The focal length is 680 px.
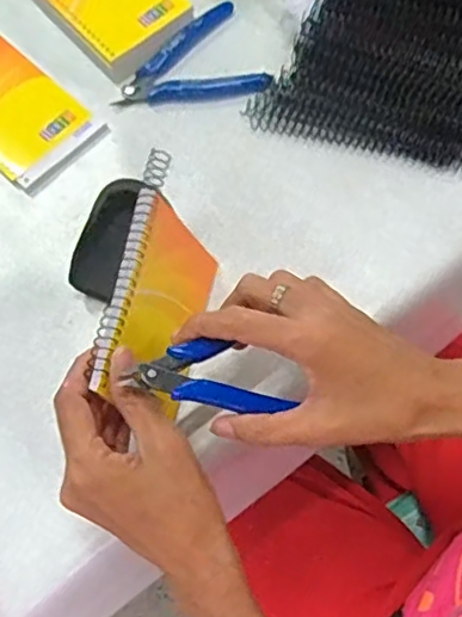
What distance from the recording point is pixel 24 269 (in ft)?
1.643

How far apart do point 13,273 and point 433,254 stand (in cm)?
29.4

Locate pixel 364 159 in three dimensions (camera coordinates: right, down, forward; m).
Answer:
(0.097, -0.104, 0.501)

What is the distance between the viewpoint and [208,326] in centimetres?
37.4

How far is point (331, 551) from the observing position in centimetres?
57.0

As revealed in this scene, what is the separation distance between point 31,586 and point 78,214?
0.260 metres

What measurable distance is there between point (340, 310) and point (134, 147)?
0.764 ft

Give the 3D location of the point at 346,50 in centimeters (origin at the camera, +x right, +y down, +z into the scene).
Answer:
(8.6, -18.3, 51.6)

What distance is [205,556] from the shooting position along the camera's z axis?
351mm

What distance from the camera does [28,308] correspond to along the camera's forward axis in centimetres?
48.7

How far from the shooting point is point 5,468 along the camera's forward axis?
1.434 ft

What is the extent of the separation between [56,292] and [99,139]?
12.8 cm

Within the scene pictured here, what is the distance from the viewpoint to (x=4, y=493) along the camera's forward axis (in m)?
0.431

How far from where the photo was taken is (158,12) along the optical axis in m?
0.559

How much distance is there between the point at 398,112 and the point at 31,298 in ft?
0.955

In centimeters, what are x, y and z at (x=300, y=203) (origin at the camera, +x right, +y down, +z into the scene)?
(5.1, -7.2, 49.7)

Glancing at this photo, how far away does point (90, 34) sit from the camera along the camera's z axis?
0.556 metres

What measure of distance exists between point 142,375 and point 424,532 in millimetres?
383
